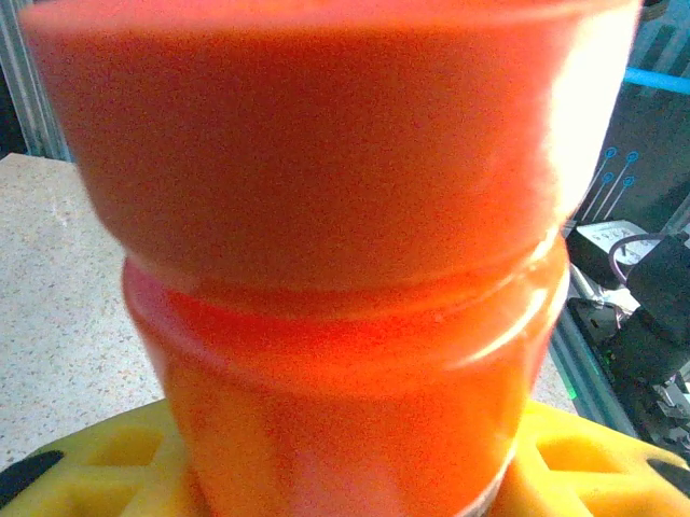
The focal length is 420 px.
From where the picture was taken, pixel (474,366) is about 4.8 centimeters away.
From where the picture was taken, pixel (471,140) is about 4.0 centimeters away.
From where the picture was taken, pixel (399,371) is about 4.7 centimeters away.
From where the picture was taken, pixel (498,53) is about 3.7 centimeters away.
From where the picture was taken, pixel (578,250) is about 58.4 centimeters away.
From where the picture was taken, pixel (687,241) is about 36.7 centimeters away.
